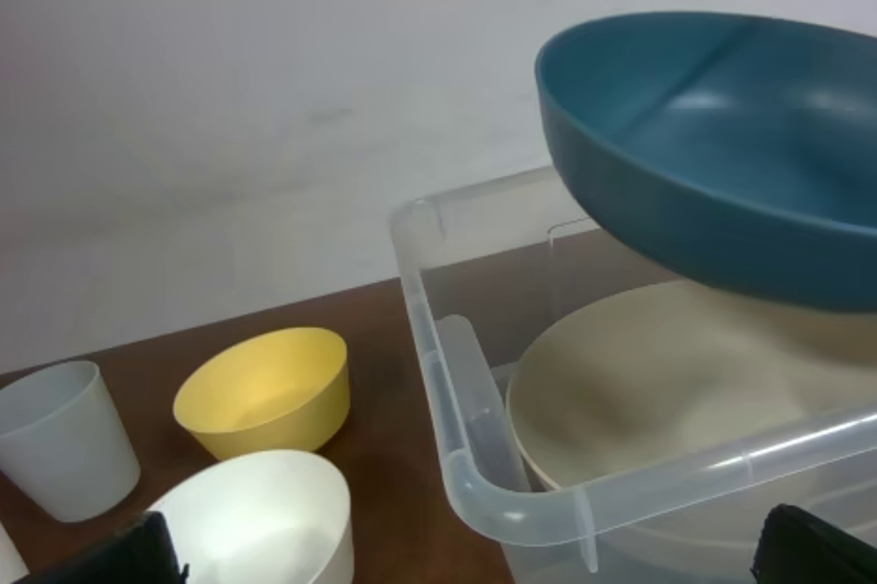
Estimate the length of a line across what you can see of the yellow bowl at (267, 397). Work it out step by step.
True span ~ 11.3 cm
Edges: (174, 402), (347, 384)
Span in the image = sqrt((347 - 174)**2 + (402 - 384)**2) = 174 px
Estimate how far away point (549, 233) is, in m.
0.395
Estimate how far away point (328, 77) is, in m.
0.543
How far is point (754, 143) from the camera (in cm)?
28.3
